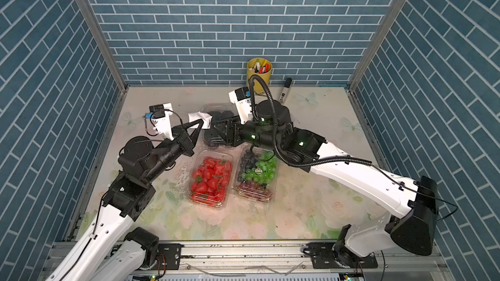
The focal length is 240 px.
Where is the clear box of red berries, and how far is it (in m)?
(212, 172), 0.871 m
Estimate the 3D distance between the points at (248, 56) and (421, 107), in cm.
69.3
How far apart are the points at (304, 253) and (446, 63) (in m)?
0.735
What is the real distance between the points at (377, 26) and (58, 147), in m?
1.305
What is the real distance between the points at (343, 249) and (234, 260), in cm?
32.3
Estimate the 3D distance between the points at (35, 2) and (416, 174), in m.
1.354
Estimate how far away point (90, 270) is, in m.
0.442
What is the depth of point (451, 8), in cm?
72.0
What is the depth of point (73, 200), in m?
0.876
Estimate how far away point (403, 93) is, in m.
0.914
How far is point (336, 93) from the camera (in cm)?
123.5
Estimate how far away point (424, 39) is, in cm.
81.6
